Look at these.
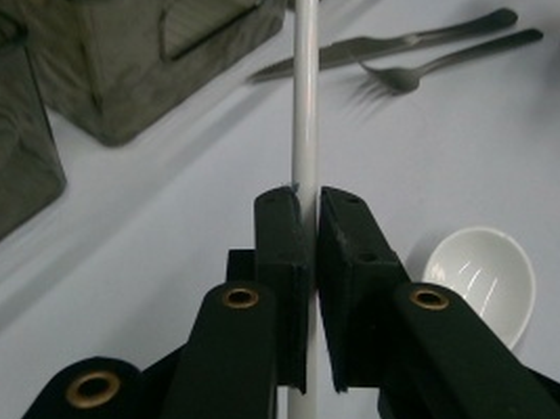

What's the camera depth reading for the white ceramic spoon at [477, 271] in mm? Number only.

203

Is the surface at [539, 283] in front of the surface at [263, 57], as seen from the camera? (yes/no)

Yes.

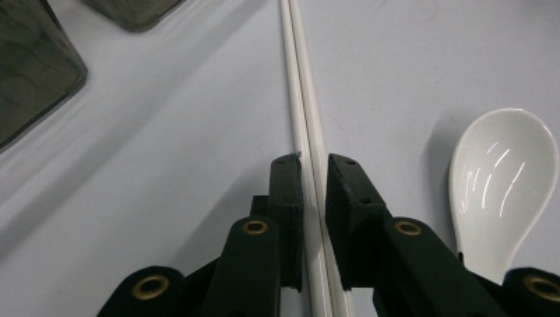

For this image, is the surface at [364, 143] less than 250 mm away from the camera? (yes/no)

Yes.

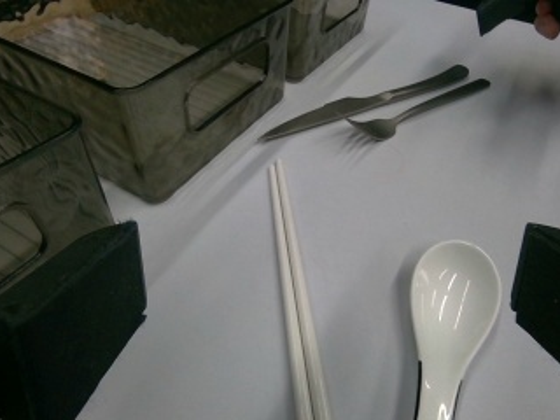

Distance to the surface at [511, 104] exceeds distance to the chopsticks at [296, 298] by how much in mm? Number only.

132

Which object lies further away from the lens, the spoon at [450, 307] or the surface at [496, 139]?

surface at [496, 139]

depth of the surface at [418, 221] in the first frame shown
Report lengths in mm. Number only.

219

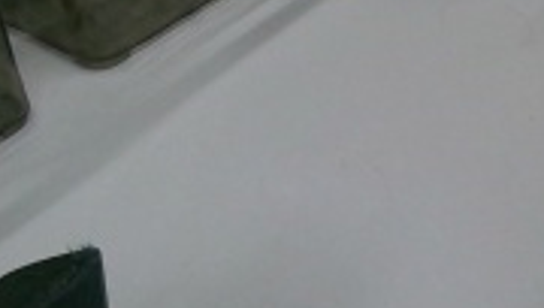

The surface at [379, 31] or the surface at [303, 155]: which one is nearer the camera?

surface at [303, 155]

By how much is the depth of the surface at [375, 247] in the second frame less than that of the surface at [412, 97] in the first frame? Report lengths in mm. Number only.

202

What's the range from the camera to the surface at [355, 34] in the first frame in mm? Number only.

305

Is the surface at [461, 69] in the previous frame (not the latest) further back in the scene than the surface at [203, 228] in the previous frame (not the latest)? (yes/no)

Yes.

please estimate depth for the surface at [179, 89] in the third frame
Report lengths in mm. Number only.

197

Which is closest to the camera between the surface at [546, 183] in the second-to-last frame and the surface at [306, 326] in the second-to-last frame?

surface at [306, 326] in the second-to-last frame

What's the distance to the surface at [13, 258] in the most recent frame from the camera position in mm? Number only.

182

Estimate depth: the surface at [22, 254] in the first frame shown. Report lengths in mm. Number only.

179

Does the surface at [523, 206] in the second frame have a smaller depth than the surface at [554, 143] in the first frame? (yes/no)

Yes.

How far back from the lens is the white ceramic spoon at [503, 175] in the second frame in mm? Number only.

111

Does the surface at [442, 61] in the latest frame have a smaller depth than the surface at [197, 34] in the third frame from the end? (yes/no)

No.

